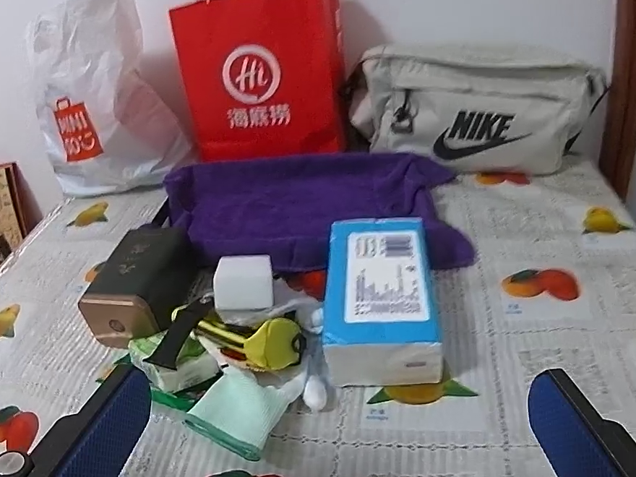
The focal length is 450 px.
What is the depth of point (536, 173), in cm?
61.9
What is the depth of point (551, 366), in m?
0.34
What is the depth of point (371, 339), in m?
0.32
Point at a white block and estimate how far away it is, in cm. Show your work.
Pixel: (244, 280)
Endpoints: (213, 285), (273, 280)
Apparent size = sqrt((273 - 213)^2 + (285 - 280)^2) = 60 px
Real size ≈ 5.2 cm
Depth = focal length * real size / apparent size = 450 * 5.2 / 60 = 39.0 cm
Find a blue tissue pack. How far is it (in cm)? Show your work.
Pixel: (381, 319)
Endpoints: (325, 303), (434, 300)
Apparent size = sqrt((434 - 325)^2 + (303 - 300)^2) = 109 px
Real size ≈ 8.7 cm
Depth = focal length * real size / apparent size = 450 * 8.7 / 109 = 35.9 cm
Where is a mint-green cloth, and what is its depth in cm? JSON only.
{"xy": [236, 413], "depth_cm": 30.5}
